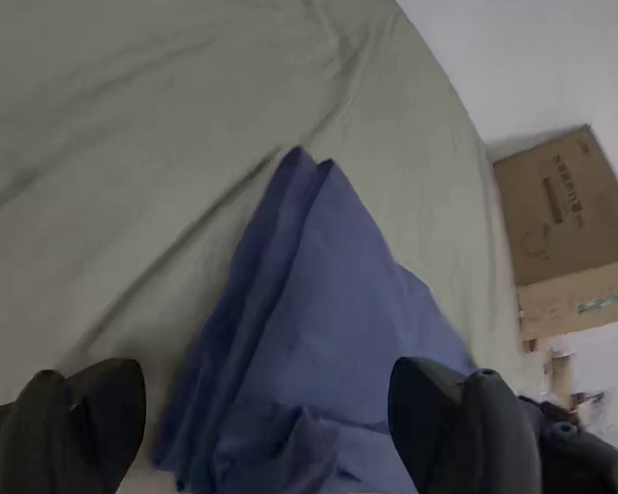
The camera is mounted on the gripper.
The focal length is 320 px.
farthest of point 301,105 and point 59,165 ... point 301,105
point 286,32 distance to camera ... 23 cm
greater camera distance (point 430,192, point 54,89) ... point 430,192
depth of point 49,110 ... 9 cm
